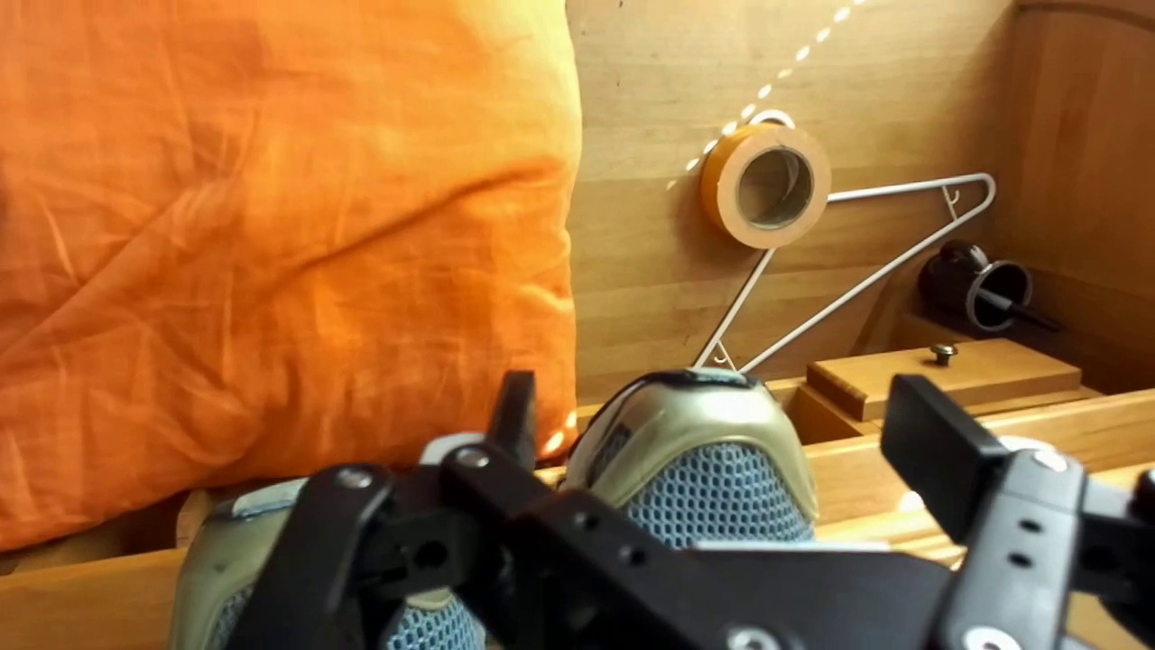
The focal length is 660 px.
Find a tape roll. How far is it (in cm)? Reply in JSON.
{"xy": [768, 154], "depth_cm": 67.3}
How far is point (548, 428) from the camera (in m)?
0.48
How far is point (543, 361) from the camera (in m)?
0.46
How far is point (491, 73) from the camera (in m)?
0.40
